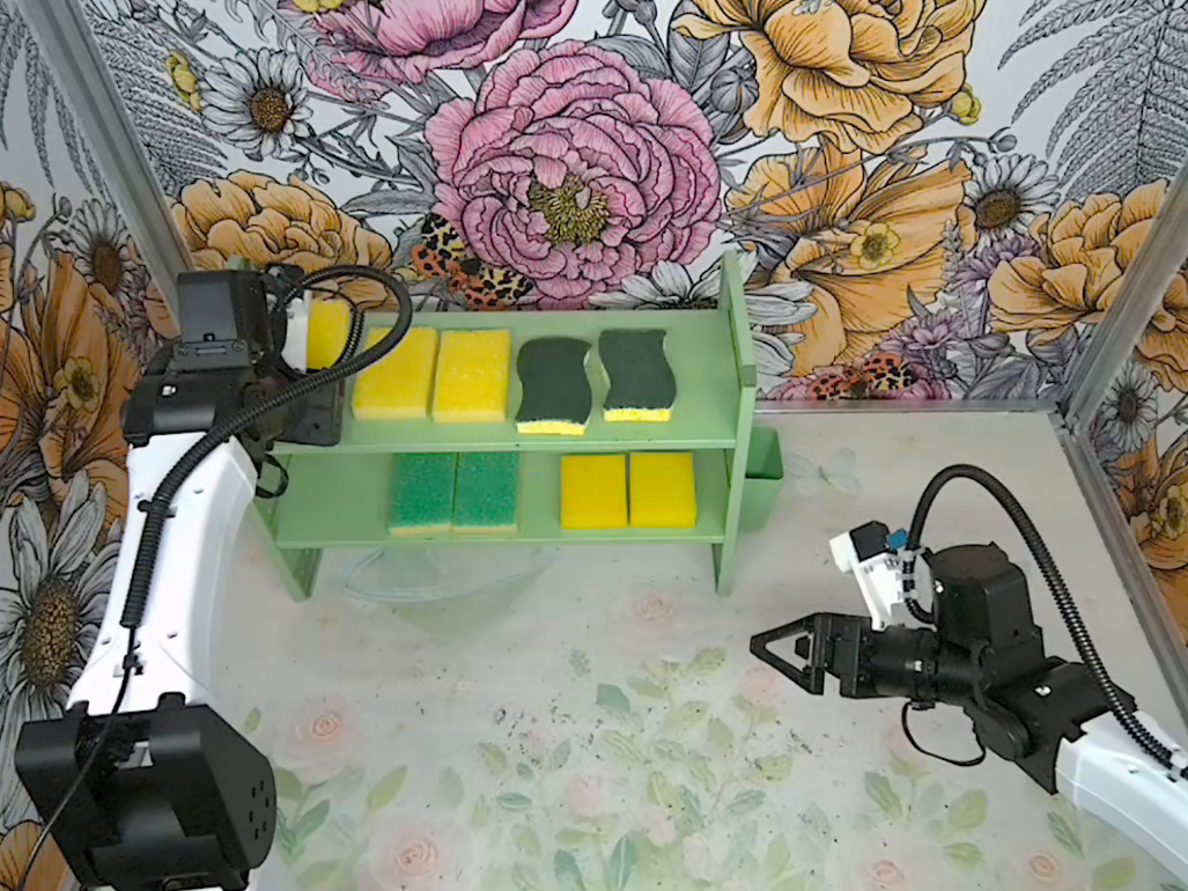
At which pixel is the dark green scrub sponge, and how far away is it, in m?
(641, 390), 0.846 m
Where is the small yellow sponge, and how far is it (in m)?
(592, 485), 0.960 m
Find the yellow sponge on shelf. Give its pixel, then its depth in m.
(662, 485), 0.962 m
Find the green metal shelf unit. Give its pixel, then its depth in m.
(477, 431), 0.834 m
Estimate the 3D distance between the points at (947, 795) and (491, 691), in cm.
48.7
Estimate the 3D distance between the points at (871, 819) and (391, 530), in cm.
57.3
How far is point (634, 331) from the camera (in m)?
0.90
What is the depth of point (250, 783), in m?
0.49
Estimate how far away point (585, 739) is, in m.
0.93
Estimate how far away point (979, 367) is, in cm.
125.6
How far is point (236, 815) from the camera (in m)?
0.47
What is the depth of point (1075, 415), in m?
1.28
